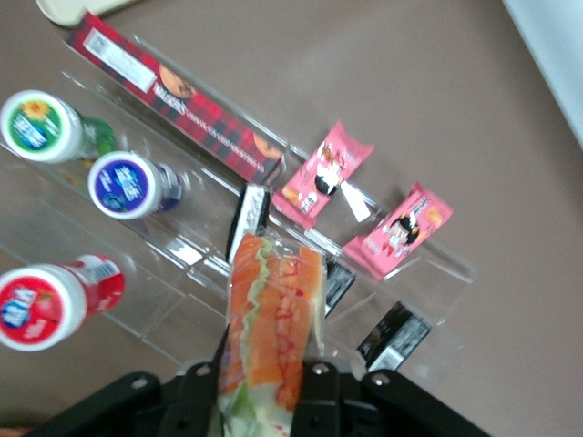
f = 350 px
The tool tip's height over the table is 0.307 m.
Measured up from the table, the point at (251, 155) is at 0.112 m.
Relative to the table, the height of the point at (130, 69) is 0.111 m.
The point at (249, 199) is 0.143 m above the table.
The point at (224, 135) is 0.112 m above the table.
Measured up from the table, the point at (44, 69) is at 0.000 m.
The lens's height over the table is 0.460 m.
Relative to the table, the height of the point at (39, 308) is 0.231 m.
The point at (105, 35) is 0.110 m above the table.
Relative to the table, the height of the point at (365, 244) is 0.064 m.
